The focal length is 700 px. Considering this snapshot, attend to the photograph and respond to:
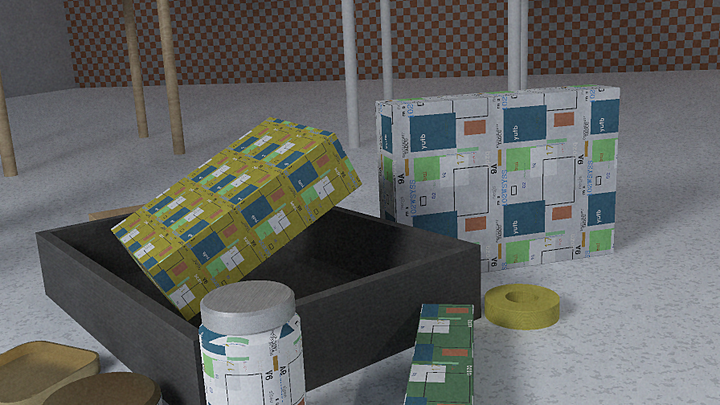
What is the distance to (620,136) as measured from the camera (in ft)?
5.526

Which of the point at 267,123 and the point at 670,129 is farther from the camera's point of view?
the point at 670,129

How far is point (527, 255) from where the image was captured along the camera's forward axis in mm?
826

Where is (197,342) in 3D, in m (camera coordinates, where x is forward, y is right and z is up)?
(0.496, -0.115, -0.099)

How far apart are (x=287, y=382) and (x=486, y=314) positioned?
296mm

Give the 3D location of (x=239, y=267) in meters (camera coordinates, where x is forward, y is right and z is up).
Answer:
(0.620, -0.106, -0.058)

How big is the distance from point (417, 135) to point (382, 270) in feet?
0.507

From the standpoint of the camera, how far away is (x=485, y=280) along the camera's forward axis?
2.592 feet

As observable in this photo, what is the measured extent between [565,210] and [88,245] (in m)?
0.562

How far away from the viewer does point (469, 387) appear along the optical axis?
18.97 inches

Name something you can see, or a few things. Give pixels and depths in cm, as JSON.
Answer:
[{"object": "box", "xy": [237, 210], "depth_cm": 60.7}, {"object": "jar", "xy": [251, 345], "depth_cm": 42.9}]

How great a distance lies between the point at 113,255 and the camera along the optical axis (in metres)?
0.848

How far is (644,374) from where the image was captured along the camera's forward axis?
569mm

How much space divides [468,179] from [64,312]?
0.463 meters

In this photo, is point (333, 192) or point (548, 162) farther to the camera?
point (548, 162)

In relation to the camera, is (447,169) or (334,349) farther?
(447,169)

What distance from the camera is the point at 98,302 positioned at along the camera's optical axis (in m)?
0.656

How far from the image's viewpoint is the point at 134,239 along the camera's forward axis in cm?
64.7
